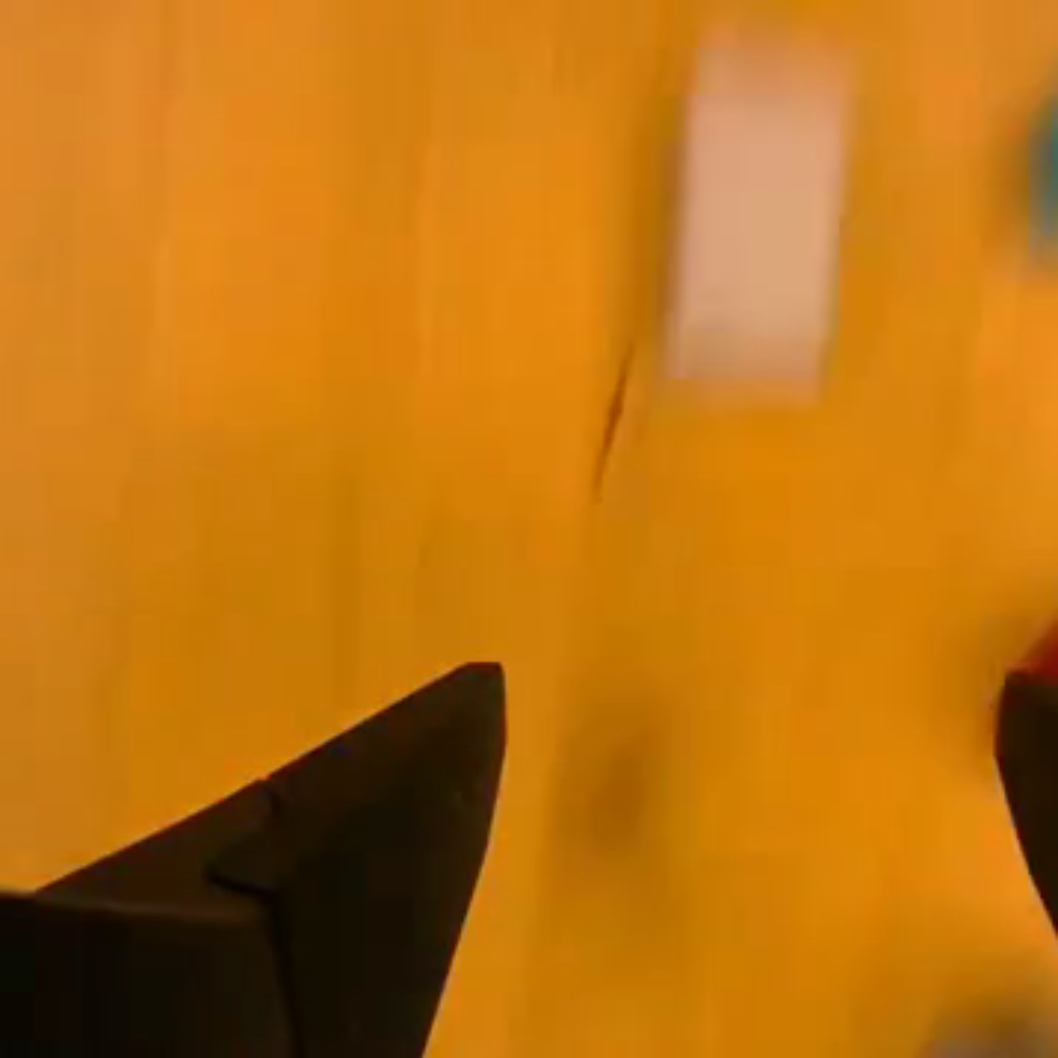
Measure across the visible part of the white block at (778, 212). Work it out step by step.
Real span ~ 3.6 cm
Edge pixels: (680, 204), (836, 218)
Span in the image = sqrt((836 - 680)**2 + (218 - 204)**2) = 157 px
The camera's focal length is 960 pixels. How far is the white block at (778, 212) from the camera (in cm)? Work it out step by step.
Distance from the camera = focal length * real span / span in the image = 960 * 3.6 / 157 = 22.0 cm
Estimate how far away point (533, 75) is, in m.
0.208
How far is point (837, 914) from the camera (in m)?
0.250
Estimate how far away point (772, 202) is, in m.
0.211
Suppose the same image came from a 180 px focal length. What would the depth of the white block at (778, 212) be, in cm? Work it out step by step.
Distance from the camera = focal length * real span / span in the image = 180 * 3.6 / 157 = 4.1 cm
